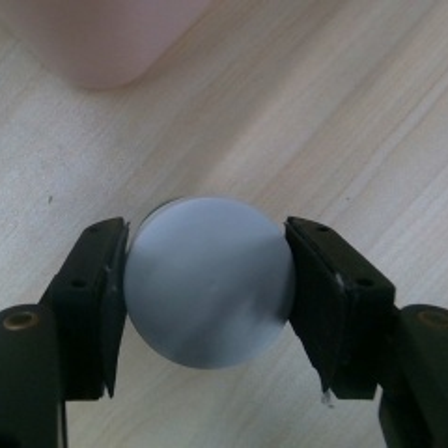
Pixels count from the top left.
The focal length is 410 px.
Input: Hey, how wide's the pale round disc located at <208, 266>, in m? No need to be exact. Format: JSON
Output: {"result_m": 0.04}
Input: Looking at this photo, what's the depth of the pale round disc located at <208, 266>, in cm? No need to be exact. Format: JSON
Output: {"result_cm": 9}
